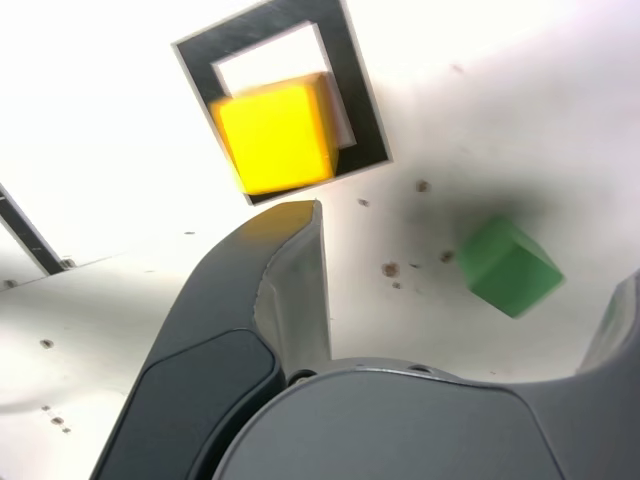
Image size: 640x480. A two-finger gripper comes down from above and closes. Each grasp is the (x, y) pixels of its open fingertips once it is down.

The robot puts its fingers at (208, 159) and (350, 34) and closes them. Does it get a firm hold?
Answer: Yes

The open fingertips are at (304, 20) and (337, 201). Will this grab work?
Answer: Yes

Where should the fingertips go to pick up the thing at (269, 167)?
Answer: [[214, 147], [366, 109]]

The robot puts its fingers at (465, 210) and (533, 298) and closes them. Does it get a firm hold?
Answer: Yes

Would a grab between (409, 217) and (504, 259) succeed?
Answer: No

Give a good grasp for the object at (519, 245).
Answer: [[455, 294], [556, 217]]

